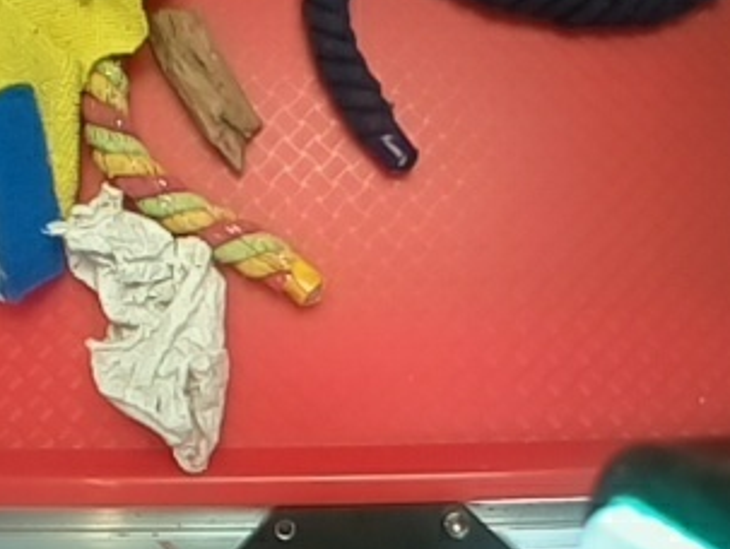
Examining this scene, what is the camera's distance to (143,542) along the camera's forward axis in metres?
0.278

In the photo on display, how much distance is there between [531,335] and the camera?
0.294 meters

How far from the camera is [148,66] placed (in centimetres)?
28.9

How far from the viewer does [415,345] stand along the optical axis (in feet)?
0.952

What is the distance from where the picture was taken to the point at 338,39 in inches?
11.44

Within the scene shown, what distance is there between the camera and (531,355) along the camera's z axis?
0.963 feet

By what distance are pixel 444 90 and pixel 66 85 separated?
0.451ft

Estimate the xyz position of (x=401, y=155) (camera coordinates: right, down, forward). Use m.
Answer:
(0.013, -0.043, 0.291)

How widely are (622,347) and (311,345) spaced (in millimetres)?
114

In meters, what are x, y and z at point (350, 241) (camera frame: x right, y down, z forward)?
(-0.005, -0.012, 0.291)

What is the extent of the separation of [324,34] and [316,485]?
161 millimetres

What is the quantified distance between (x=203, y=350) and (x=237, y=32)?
0.392 feet

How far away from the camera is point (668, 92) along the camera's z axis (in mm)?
308

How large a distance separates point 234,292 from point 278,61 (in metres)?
0.088

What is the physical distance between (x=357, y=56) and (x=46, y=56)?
0.111m

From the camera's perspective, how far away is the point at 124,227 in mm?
272

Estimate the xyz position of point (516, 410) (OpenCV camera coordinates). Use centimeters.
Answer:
(5.5, 4.9, 29.1)

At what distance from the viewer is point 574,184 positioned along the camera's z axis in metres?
0.301
